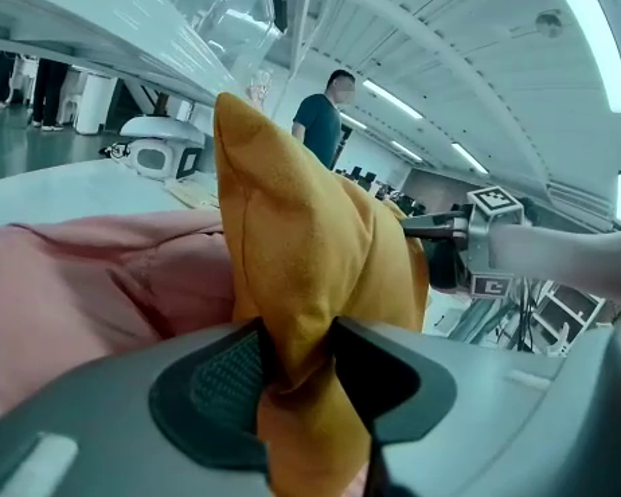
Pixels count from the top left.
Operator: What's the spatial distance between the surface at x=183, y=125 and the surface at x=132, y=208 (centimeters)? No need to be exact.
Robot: 49
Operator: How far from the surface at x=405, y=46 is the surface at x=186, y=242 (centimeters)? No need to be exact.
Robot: 332
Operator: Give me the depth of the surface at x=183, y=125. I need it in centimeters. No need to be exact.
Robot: 69
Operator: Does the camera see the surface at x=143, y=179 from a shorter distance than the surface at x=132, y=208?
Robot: nope
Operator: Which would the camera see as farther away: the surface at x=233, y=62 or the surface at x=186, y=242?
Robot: surface at x=233, y=62
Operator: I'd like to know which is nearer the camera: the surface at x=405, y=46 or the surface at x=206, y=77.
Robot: surface at x=206, y=77
